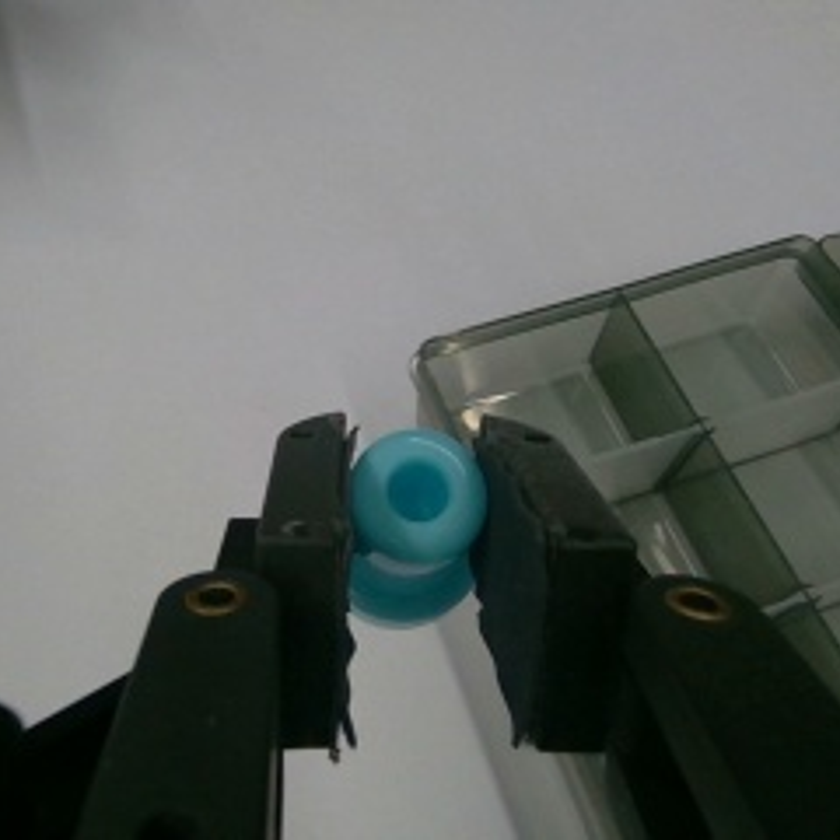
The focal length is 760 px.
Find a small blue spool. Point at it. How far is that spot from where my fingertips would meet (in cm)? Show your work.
Where the fingertips would meet: pixel (395, 464), depth ~ 11.2 cm
Small blue spool: pixel (414, 474), depth ~ 9.6 cm
Forward = object depth - fingertip depth = 9.6 - 11.2 = -1.6 cm
Right of the fingertips ~ 0.1 cm
Down from the fingertips ~ 0.0 cm
Distance = sqrt(forward**2 + right**2 + down**2) = sqrt((-1.6)**2 + 0.1**2 + 0.0**2) = 1.6 cm
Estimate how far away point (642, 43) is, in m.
0.341
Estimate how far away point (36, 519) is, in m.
0.244
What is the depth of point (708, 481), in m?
0.206
